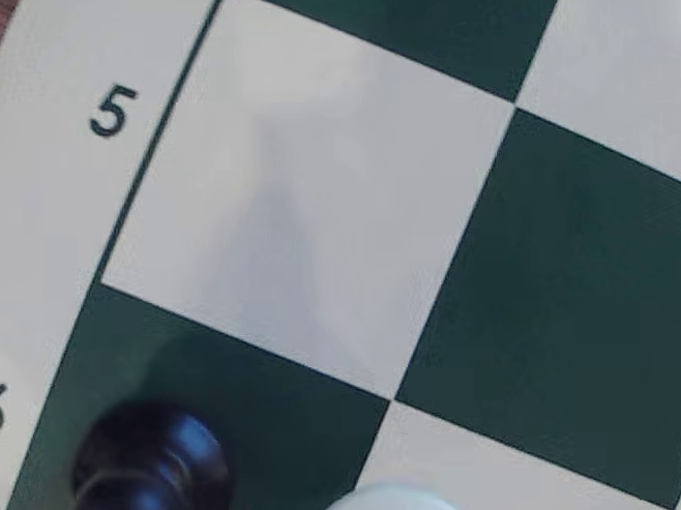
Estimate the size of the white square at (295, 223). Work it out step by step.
Real size: about 3.7 cm
Endpoints: (247, 340), (369, 45)
Size in the image = sqrt((369 - 247)^2 + (340 - 45)^2) = 319 px
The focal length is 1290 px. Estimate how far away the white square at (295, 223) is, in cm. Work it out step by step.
Depth = focal length * real size / size in the image = 1290 * 3.7 / 319 = 15.0 cm
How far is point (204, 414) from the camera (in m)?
0.147
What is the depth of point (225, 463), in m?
0.144
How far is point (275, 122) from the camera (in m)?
0.145
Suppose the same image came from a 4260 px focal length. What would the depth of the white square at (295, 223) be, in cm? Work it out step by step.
Depth = focal length * real size / size in the image = 4260 * 3.7 / 319 = 49.4 cm
